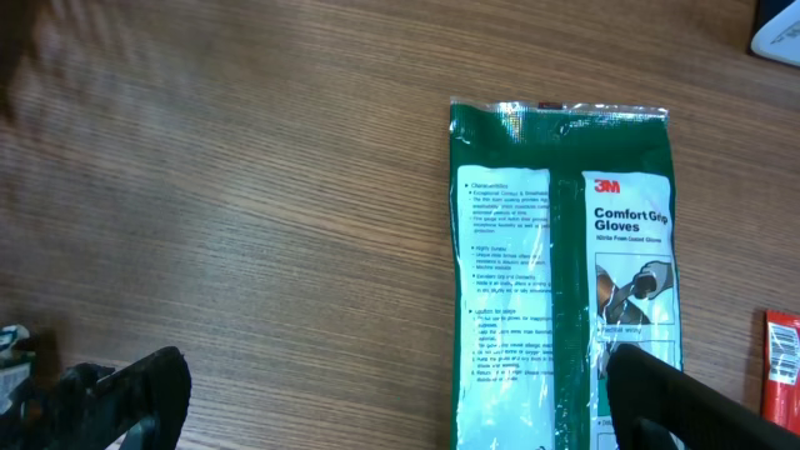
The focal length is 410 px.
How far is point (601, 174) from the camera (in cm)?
23.4
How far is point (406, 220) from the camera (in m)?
0.24
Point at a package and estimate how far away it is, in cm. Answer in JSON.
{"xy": [563, 186], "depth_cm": 23.1}
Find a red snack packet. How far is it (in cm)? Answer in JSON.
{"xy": [779, 349], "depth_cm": 23.4}
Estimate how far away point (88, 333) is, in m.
0.22
